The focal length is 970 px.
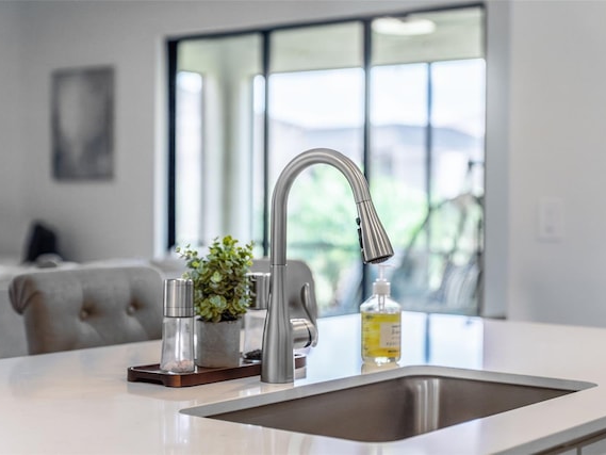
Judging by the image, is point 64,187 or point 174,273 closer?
point 174,273

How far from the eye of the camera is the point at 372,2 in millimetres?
5490

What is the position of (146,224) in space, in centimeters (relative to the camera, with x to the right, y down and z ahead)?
(-104, -2, 649)

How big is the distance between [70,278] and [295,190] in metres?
4.57

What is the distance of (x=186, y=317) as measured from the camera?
56.4 inches

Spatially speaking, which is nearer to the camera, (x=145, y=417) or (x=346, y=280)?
(x=145, y=417)

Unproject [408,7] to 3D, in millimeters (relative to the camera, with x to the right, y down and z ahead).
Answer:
(582, -1210, 5371)

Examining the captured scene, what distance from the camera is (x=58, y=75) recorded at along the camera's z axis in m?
7.11

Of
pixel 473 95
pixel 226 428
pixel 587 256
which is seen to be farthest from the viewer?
pixel 473 95

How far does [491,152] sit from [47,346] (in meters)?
3.10

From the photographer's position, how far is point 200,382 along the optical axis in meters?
1.45

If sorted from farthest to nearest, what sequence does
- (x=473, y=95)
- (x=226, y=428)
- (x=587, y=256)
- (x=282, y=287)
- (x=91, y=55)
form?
(x=91, y=55) > (x=473, y=95) > (x=587, y=256) > (x=282, y=287) > (x=226, y=428)

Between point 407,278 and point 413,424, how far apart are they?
4297 millimetres

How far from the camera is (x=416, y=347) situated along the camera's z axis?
1.84m

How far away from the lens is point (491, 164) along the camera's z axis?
467cm

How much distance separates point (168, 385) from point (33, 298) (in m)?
0.62

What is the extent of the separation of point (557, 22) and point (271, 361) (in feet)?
6.94

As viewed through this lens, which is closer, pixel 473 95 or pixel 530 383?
pixel 530 383

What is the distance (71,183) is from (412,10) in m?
2.93

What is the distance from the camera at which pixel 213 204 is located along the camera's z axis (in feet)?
22.1

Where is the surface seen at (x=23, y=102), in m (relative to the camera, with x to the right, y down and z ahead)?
(-2.10, -0.94, 7.37)

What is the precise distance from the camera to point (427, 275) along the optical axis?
5.82 m

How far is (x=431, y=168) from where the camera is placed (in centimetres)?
594
